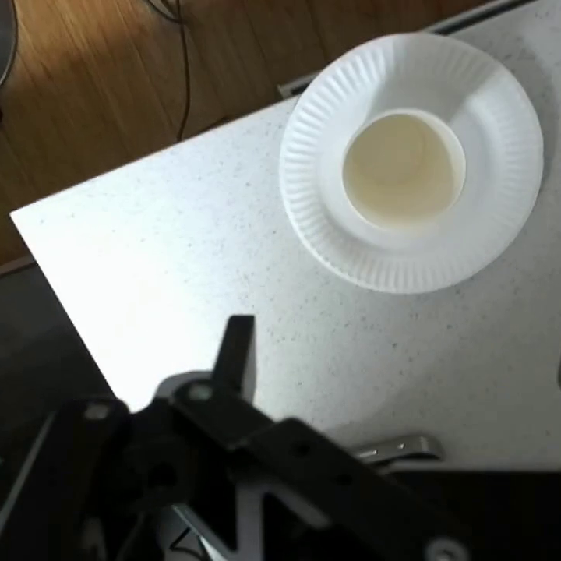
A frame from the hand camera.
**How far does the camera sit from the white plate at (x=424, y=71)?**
471 mm

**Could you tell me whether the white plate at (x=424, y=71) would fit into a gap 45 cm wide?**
yes

